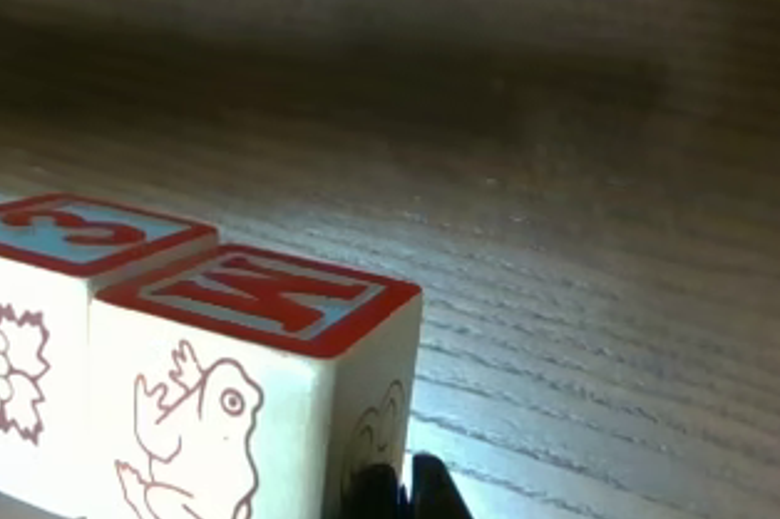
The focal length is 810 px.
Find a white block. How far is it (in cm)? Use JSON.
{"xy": [254, 346], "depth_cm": 7.9}
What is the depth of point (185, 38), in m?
0.175
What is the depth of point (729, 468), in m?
0.159
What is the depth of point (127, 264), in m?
0.093
